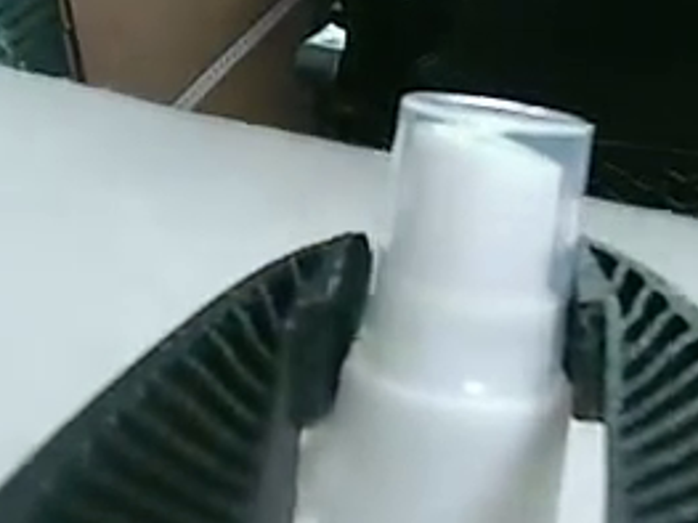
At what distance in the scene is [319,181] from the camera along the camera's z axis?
0.457m

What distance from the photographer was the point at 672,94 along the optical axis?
2.068 feet

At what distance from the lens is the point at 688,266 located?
0.410 metres

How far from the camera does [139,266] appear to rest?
0.422 metres

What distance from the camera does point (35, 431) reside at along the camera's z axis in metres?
0.363

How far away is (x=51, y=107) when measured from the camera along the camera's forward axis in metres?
0.507

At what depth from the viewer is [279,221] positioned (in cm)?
43.8
